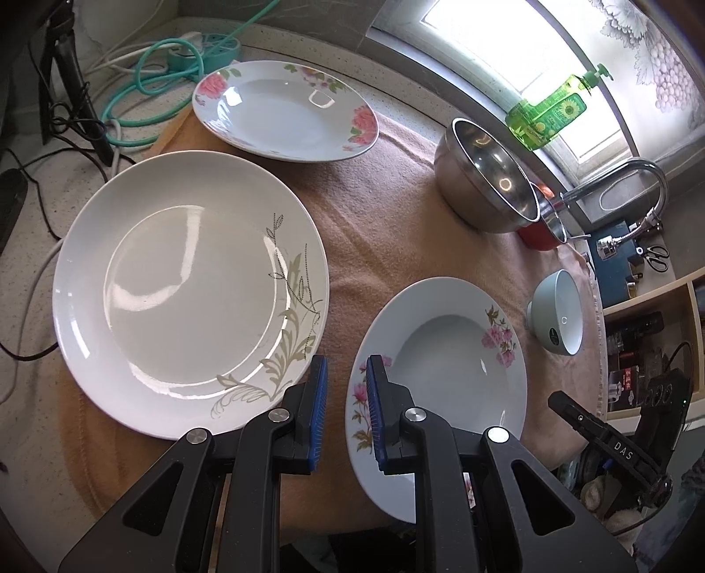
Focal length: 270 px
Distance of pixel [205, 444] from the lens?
Roughly 61 mm
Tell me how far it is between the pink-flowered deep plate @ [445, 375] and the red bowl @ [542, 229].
Roughly 263 mm
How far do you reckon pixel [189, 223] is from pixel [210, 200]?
Roughly 22 mm
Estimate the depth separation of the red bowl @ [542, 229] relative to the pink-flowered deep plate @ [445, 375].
Roughly 93 mm
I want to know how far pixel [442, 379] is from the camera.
Roughly 208 mm
